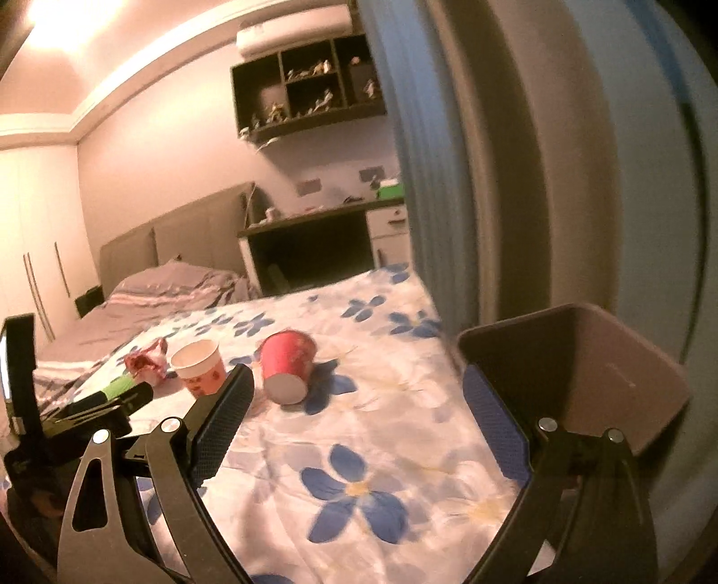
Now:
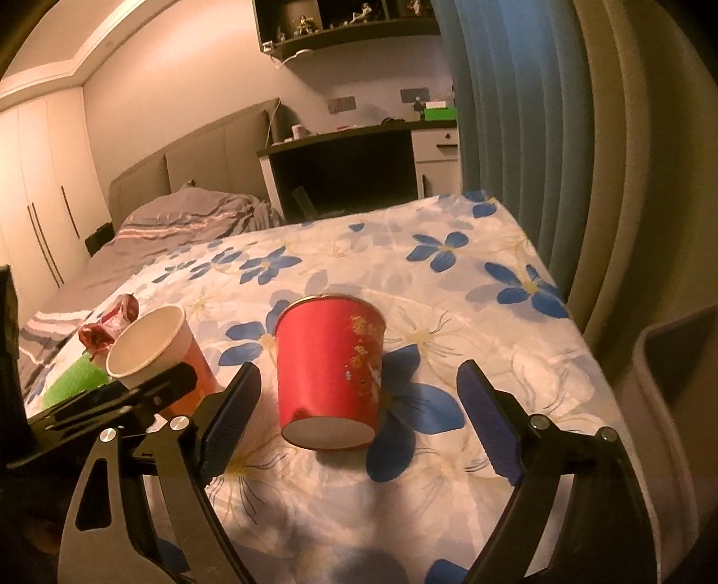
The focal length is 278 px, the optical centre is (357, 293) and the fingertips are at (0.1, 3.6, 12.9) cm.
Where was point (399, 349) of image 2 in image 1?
[327, 361]
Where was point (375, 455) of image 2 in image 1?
[309, 404]
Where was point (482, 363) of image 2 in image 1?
[372, 364]
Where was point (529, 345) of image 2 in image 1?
[401, 353]
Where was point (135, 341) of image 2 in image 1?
[183, 357]
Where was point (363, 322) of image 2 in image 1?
[302, 341]
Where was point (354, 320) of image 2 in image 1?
[298, 341]
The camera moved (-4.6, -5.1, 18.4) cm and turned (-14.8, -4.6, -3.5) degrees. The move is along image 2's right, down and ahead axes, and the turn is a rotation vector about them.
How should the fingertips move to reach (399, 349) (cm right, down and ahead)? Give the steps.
In image 1: (327, 361)
Lens distortion: small
Corrected for the turn = (327, 361) rotated by (14.8, 4.6, 3.5) degrees = (348, 287)
Parallax in y = 287 − 349 = -62 px
Pixels from centre = 287 − 293 = -6 px
Depth = (focal length × move down − pixels from centre × move ahead) ÷ parallax = (278 × (-5.1) − (-6) × 18.4) ÷ (-62) = (-1417.8 − (-110.4)) ÷ (-62) = -1307.4 ÷ (-62) = 21.1 cm
Right of the camera = (x − centre x) × depth ÷ focal length = (399 − 357) × 21.1 ÷ 278 = 3.2 cm
Down from the camera = (y − centre y) × depth ÷ focal length = (349 − 293) × 21.1 ÷ 278 = 4.3 cm
Offset = (right, down, depth) − fingertips = (3.2, 4.3, 21.1) − (0.1, 3.6, 12.9) = (3.1, 0.7, 8.2) cm
If I closed now, would that point be between the fingertips? no
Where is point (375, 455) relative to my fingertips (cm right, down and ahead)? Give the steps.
In image 1: (309, 404)
Lens distortion: large, but it mostly cancels out here
Corrected for the turn = (309, 404) rotated by (14.8, 4.6, 3.5) degrees = (330, 324)
Parallax in y = 324 − 455 = -131 px
Pixels from centre = 324 − 293 = 31 px
Depth = (focal length × move down − pixels from centre × move ahead) ÷ parallax = (278 × (-5.1) − 31 × 18.4) ÷ (-131) = (-1417.8 − 570.4) ÷ (-131) = -1988.2 ÷ (-131) = 15.2 cm
Right of the camera ≈ 1.1 cm
Down from the camera ≈ 10.1 cm
Offset = (right, down, depth) − fingertips = (1.1, 10.1, 15.2) − (0.1, 3.6, 12.9) = (1.0, 6.5, 2.3) cm
If I closed now, would that point be between the fingertips? no
